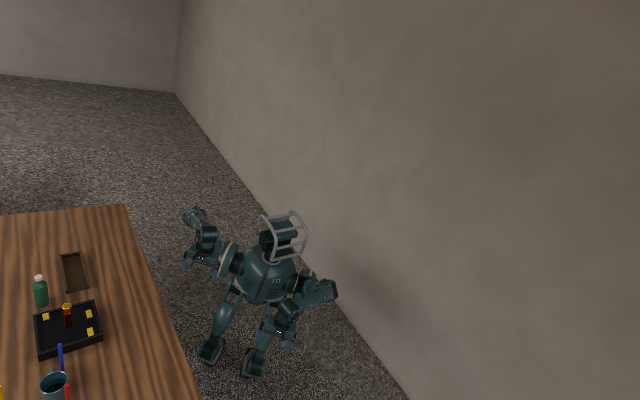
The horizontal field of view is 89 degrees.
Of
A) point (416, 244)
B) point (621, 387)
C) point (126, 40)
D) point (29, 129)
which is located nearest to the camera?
point (621, 387)

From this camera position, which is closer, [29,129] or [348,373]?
[348,373]

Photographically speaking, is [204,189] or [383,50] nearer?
[383,50]

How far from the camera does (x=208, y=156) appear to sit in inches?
170.45

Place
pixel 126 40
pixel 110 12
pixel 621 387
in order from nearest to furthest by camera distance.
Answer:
pixel 621 387
pixel 110 12
pixel 126 40

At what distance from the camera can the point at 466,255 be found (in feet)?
6.866

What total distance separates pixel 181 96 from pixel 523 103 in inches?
198.68

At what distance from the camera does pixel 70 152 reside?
3.433m

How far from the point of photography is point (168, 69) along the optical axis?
5279 mm

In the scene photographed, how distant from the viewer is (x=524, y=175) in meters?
1.801

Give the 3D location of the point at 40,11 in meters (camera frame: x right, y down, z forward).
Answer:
(-3.441, -2.321, 4.004)

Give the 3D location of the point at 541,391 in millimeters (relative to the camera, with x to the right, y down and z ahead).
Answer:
(1263, 1092, 1855)

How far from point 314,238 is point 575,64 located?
2.322 metres

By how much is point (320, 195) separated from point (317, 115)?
738 mm

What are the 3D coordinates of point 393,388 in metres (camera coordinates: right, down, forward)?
(0.582, 1.491, 2.573)

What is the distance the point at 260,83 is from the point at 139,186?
1.693 meters

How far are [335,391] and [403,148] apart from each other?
1.845 metres

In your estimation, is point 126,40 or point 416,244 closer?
point 416,244

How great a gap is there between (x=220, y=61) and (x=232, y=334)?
338.7cm

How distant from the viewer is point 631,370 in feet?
5.109

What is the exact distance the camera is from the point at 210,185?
151.10 inches

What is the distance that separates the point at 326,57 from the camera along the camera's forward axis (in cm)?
281.9

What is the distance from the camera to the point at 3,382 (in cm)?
116.8
